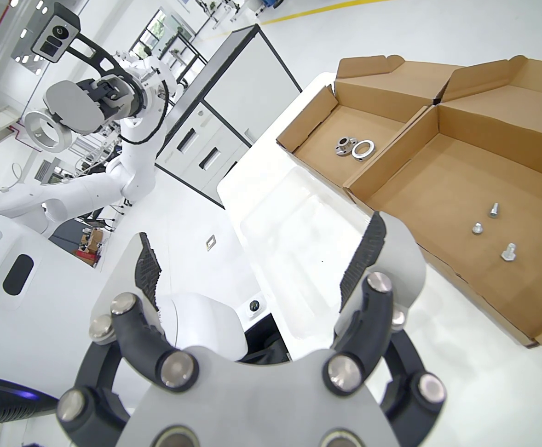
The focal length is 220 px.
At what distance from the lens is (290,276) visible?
490 millimetres

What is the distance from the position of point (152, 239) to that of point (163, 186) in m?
1.179

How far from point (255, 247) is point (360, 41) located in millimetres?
2322

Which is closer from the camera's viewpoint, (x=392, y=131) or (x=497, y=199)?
(x=497, y=199)

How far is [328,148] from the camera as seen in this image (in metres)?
0.591

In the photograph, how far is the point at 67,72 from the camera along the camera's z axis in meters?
4.218

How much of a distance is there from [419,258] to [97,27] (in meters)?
6.934

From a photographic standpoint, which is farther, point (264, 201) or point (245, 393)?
point (264, 201)

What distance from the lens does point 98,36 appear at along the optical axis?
4.232 meters

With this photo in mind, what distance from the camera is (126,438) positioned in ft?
0.140

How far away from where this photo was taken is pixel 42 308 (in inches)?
11.18

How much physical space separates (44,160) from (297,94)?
6443 millimetres

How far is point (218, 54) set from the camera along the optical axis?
986mm

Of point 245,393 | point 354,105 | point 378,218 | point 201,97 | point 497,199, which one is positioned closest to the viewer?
point 245,393

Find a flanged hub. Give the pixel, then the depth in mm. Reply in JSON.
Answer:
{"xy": [343, 147], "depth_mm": 538}

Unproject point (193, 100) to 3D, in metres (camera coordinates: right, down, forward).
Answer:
(-0.338, -0.518, 0.903)

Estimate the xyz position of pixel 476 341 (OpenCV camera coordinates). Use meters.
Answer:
(0.260, 0.150, 0.268)

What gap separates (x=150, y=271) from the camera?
0.099 meters
